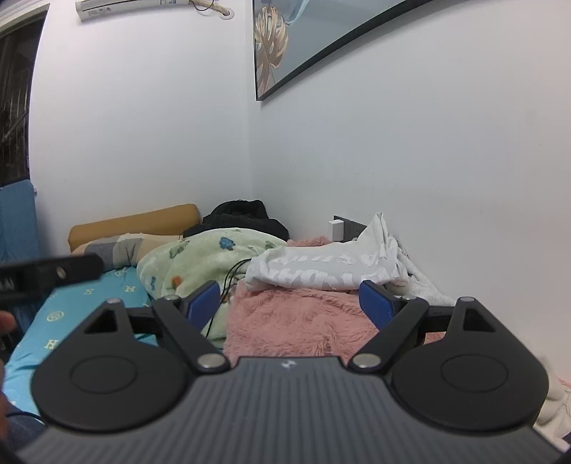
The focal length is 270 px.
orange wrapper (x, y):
No orange wrapper in view.
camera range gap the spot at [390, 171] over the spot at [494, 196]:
23.6 centimeters.
